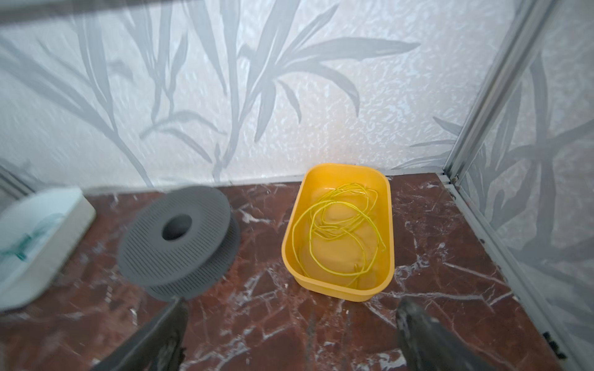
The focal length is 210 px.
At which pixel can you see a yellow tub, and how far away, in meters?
(334, 291), 0.302 meters

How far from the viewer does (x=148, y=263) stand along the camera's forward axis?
1.118ft

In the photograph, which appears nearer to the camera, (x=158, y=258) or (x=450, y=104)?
(x=158, y=258)

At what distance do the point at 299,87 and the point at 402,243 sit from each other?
0.34 metres

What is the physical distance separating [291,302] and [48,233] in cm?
60.4

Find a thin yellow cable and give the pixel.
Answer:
(334, 229)

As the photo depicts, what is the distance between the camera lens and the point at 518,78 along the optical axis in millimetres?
359

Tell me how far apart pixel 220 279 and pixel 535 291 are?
1.743 ft

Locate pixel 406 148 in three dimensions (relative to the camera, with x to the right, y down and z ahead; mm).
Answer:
(282, -87, 503)

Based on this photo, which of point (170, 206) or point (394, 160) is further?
point (394, 160)

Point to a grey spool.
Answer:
(179, 253)

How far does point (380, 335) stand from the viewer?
29.5 cm

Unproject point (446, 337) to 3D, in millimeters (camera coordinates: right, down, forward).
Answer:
(51, 46, 68)

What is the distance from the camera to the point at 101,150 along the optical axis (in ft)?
1.76

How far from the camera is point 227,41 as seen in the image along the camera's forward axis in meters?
0.37

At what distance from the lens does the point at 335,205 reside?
1.479 feet

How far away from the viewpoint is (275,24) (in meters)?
0.35

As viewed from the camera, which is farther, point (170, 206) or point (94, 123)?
point (94, 123)

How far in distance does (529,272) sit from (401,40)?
436 millimetres

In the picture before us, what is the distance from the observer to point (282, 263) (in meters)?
0.38
